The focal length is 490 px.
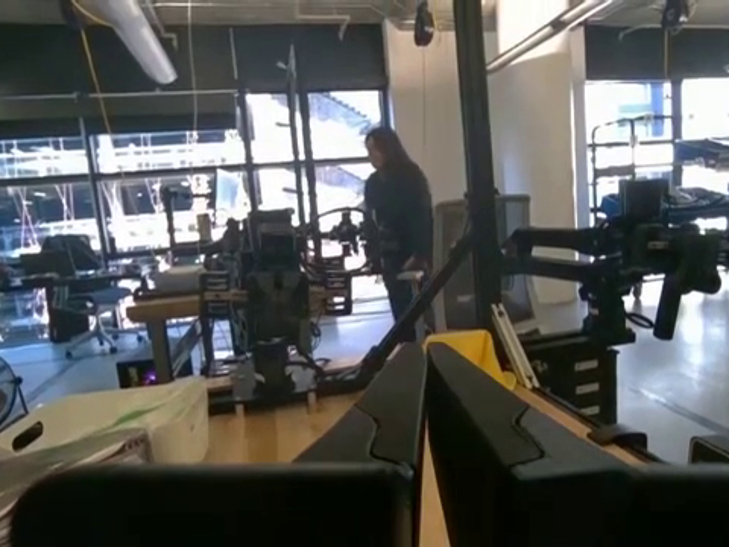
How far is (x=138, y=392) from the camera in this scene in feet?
2.047

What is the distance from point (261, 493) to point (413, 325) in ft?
2.471

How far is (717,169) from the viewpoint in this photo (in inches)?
181.15

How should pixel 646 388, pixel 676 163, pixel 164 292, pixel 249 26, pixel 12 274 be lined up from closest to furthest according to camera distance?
1. pixel 164 292
2. pixel 646 388
3. pixel 12 274
4. pixel 249 26
5. pixel 676 163

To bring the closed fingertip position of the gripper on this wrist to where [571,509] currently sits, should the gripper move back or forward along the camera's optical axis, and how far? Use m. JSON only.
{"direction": "back", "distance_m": 0.066}

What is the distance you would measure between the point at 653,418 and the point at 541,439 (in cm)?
279.1

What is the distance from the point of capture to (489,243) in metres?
0.797

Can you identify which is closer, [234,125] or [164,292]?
[164,292]

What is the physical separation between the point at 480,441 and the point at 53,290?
4.419m

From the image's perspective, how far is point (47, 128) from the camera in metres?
3.892

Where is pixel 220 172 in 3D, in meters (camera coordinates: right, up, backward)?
(-1.156, 0.815, -4.030)

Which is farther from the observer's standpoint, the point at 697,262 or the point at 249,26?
the point at 249,26

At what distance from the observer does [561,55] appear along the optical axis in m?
4.177

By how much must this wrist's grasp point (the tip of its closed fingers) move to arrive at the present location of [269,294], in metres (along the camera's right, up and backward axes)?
(-0.128, -0.004, -0.484)

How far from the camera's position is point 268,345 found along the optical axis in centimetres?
75.1

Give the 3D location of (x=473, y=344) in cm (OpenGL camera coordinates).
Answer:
(16.1, -10.5, -72.1)

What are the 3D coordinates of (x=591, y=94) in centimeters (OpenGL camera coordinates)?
(211.7, 166.4, -448.5)

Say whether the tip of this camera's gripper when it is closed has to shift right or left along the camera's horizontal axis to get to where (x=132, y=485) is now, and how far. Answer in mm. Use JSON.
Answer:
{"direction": "left", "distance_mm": 31}

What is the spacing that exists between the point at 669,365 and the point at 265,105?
3.574 metres

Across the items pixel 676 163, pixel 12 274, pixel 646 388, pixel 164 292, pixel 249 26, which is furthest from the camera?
pixel 676 163

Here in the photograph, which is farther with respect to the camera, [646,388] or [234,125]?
[234,125]

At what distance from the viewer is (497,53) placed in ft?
13.943

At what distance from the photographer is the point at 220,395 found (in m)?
0.776

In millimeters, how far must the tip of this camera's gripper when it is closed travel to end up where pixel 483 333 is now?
640

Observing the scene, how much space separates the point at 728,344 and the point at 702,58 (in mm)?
2981

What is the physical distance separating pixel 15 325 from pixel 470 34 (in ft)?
13.683

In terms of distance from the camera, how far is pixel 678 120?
14.948 feet
